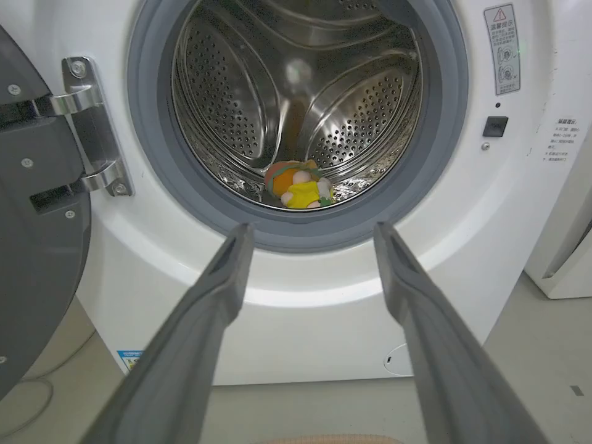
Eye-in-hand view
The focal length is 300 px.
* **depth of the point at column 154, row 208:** 37.0 centimeters.
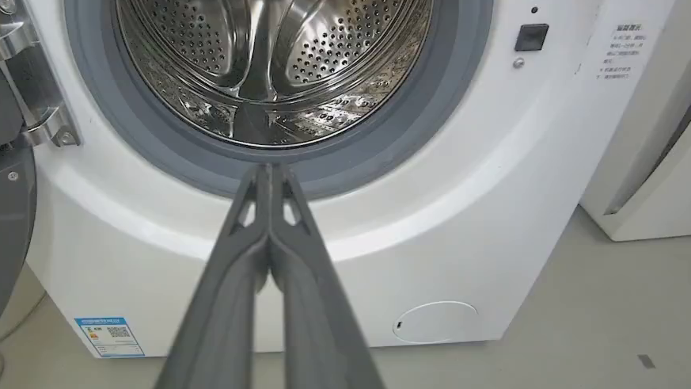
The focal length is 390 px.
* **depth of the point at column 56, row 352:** 58.6 centimeters.
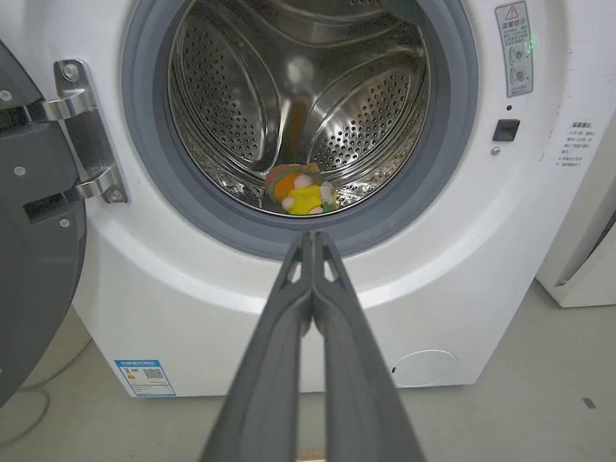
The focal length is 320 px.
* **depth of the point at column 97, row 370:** 63.0 centimeters.
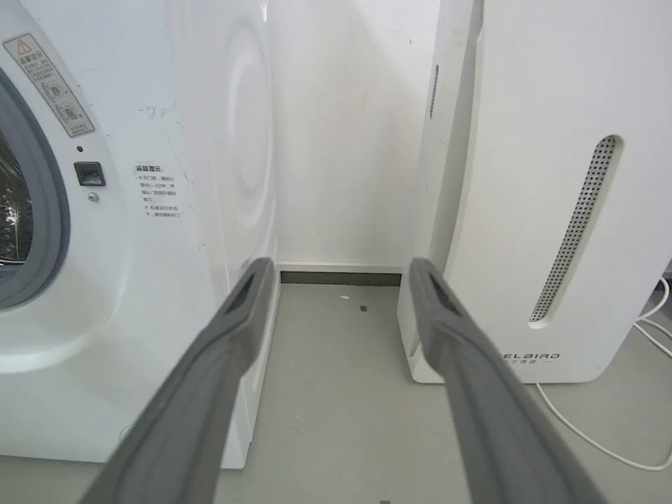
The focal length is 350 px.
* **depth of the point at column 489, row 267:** 52.4 centimeters.
